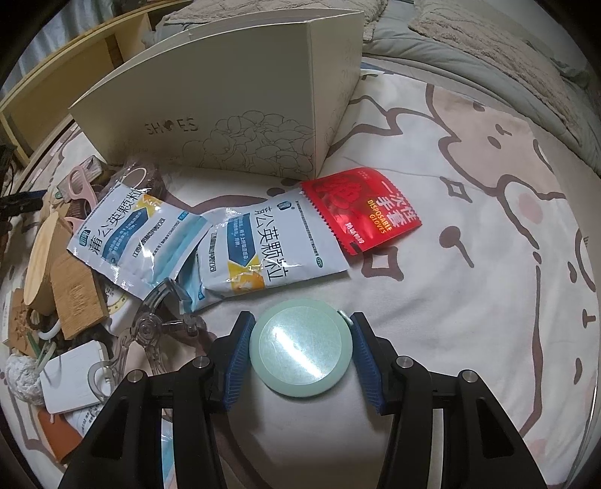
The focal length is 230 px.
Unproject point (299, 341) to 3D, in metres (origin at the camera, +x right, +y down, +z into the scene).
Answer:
(-0.001, 0.038, 0.101)

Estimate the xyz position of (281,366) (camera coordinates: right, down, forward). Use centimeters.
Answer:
(-0.9, 4.9, 9.6)

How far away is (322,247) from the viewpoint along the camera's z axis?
0.426 feet

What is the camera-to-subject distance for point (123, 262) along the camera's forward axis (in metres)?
0.10

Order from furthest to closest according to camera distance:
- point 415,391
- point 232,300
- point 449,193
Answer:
point 449,193 → point 232,300 → point 415,391

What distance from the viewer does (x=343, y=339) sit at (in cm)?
10.1

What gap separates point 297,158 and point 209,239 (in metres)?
0.08

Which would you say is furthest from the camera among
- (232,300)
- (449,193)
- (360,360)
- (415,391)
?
(449,193)

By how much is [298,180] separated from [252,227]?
0.06m

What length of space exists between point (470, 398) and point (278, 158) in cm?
17.3

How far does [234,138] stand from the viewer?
0.15 m

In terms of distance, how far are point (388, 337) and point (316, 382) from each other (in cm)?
4.3

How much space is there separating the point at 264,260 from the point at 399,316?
3.08 inches

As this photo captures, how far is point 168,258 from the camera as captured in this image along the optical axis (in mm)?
117

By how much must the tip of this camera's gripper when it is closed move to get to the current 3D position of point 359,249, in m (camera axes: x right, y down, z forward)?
(0.031, -0.042, 0.001)

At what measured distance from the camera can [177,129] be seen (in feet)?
0.47

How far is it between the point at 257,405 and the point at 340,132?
0.22m

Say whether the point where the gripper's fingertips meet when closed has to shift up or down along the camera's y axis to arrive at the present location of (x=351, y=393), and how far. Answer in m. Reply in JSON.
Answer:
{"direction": "down", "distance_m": 0.028}

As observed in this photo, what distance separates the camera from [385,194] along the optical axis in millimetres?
150

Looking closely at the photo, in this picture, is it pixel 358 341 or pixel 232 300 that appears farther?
pixel 232 300

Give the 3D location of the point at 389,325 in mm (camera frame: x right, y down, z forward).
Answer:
(46, 35, 112)

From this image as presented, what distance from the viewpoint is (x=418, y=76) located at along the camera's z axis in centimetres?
35.1

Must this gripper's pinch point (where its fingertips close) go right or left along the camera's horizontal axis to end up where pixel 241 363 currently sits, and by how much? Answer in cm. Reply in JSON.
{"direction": "left", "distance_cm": 2.6}

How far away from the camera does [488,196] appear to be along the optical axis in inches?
6.22

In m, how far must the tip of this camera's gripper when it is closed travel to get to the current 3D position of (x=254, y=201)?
0.09

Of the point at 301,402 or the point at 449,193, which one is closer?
the point at 301,402
